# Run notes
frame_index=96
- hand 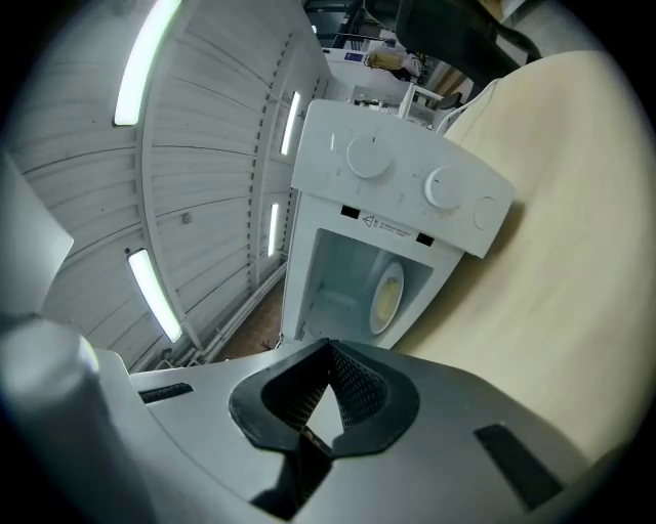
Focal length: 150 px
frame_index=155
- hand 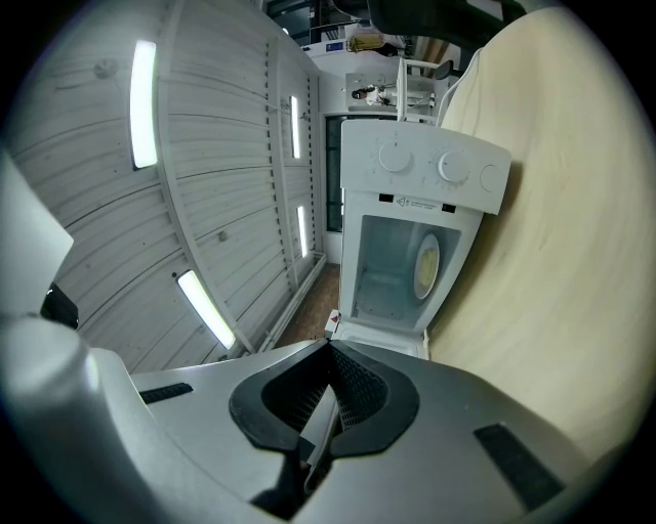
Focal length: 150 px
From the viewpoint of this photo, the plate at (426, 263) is 329 millimetres away.
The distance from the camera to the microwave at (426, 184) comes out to 181 millimetres.
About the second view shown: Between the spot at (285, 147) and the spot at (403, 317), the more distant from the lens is the spot at (285, 147).
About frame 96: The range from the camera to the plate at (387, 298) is 302 millimetres.
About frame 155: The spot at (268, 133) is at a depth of 2229 millimetres.
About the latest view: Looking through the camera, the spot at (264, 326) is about 2863 millimetres away.
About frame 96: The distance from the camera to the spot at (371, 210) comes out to 157 millimetres.
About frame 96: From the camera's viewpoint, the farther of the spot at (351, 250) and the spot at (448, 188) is the spot at (351, 250).
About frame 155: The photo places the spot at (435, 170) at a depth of 167 millimetres.
